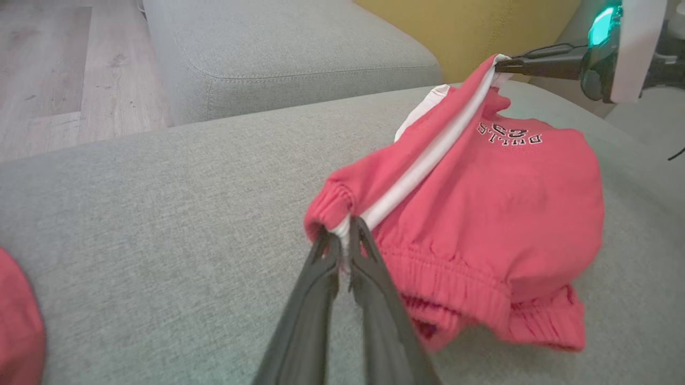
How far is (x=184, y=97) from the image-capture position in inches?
16.32

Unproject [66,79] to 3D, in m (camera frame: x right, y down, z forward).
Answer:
(-0.983, -0.445, 0.872)

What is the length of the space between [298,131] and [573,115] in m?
0.443

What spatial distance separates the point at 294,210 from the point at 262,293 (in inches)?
2.26

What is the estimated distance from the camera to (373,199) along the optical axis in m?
0.117

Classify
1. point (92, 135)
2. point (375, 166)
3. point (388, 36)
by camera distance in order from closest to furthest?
1. point (375, 166)
2. point (388, 36)
3. point (92, 135)

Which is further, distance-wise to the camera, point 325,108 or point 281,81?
point 281,81

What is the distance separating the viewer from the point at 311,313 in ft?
0.210

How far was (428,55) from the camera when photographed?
1.983 feet

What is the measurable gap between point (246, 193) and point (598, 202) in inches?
9.41

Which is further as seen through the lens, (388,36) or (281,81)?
(388,36)

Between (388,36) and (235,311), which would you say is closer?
(235,311)

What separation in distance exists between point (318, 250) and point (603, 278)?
216mm

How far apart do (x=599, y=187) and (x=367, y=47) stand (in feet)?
1.556

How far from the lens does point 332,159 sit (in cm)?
21.5

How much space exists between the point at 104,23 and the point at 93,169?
1689 mm

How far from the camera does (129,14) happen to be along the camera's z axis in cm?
134.3

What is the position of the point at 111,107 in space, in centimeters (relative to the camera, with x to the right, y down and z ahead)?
(-74.5, -31.4, 81.3)

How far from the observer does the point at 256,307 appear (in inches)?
5.04

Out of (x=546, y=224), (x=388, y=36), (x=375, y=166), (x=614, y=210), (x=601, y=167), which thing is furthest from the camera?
(x=388, y=36)

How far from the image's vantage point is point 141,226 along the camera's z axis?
0.149m

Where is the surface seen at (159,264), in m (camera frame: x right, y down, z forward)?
(-0.096, 0.032, 0.136)

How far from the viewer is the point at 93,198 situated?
161mm
